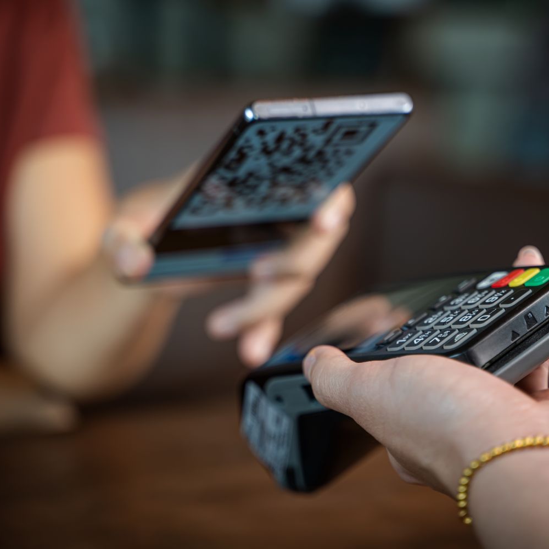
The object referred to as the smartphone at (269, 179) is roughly 156 millimeters long.
